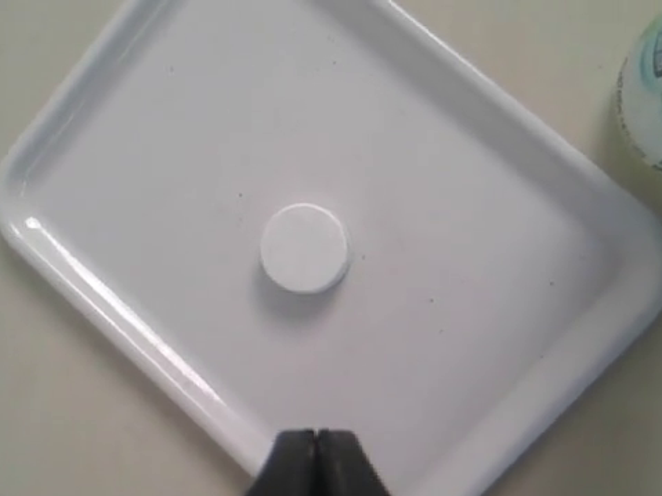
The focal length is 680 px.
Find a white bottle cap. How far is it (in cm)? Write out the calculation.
Location: (306, 248)
Edges: (304, 203), (304, 293)
Span in pixels = 293 − 203 = 90 px
Actual span ≈ 4.0 cm
Depth = focal length × actual span / span in pixels = 680 × 4.0 / 90 = 30.2 cm
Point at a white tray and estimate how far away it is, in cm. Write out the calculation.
Location: (498, 277)
Edges: (94, 44), (547, 424)
Span in pixels = √((547 − 94)² + (424 − 44)²) = 591 px
Actual span ≈ 26.7 cm
Depth = focal length × actual span / span in pixels = 680 × 26.7 / 591 = 30.7 cm
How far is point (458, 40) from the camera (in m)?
0.298
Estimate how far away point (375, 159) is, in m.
0.301
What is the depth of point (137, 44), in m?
0.318
